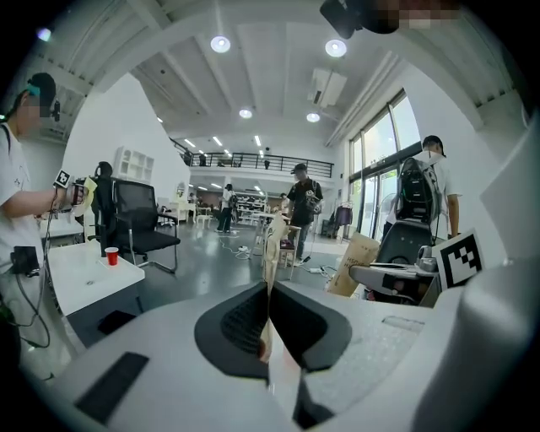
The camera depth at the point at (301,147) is 19.3 ft.
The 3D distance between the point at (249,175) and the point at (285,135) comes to 9.1 ft.
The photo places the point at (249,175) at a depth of 19.2 ft.
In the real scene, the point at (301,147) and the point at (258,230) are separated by 18.7 ft, point to point.
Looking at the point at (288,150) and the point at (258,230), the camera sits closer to the point at (258,230).
